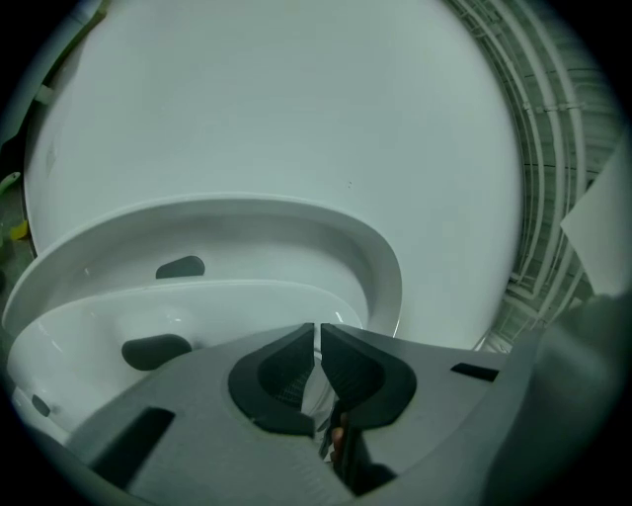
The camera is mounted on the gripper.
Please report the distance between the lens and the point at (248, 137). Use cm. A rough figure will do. 11
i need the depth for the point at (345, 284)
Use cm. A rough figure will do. 19
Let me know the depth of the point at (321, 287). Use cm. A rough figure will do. 17
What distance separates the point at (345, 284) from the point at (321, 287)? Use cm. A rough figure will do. 4
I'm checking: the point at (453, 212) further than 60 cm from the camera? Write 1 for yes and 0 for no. 0
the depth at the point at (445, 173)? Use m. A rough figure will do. 0.22
